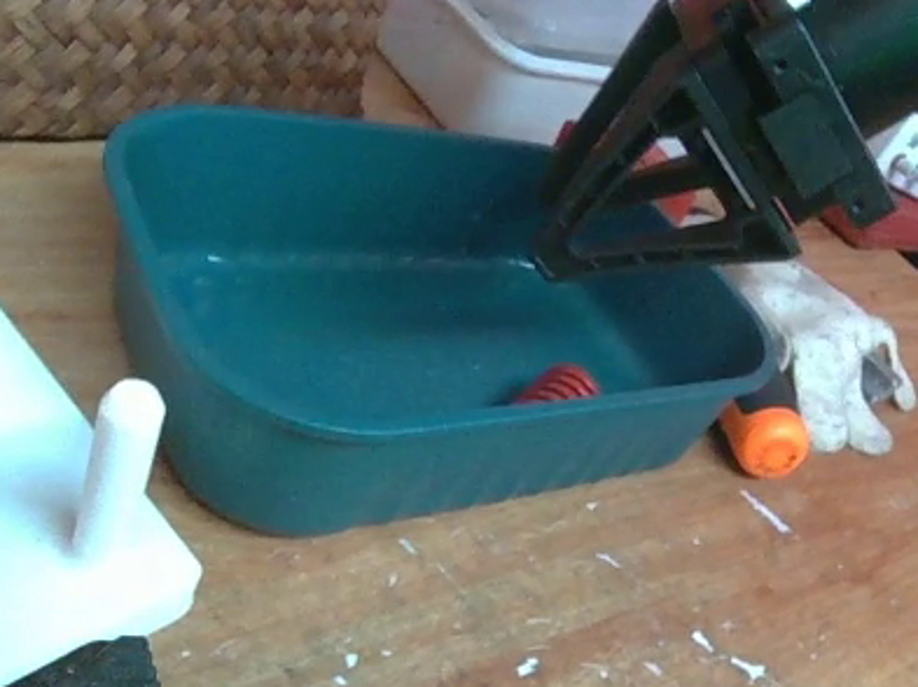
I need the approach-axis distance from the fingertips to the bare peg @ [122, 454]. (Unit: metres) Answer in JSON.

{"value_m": 0.107}

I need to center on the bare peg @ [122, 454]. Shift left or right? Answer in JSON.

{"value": "left"}

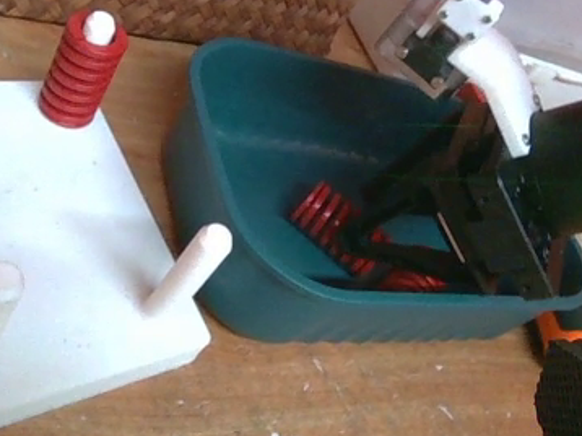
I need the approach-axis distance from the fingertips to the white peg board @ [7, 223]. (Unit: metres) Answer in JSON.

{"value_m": 0.154}

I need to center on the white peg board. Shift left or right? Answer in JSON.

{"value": "left"}

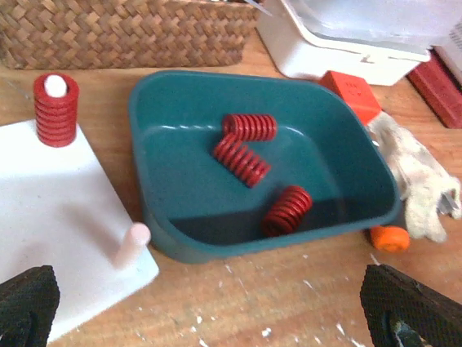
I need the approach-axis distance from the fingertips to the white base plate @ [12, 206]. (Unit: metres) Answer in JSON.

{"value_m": 0.114}

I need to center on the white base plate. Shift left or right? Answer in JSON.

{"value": "left"}

